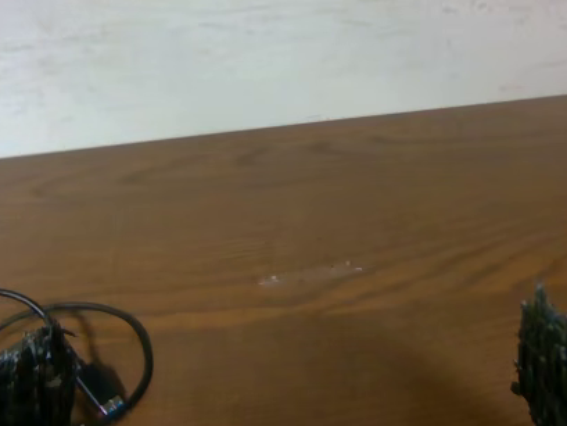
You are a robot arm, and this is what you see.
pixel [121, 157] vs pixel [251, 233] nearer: Pixel [251, 233]
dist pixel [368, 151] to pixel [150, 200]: 255 mm
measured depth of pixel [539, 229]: 388 mm
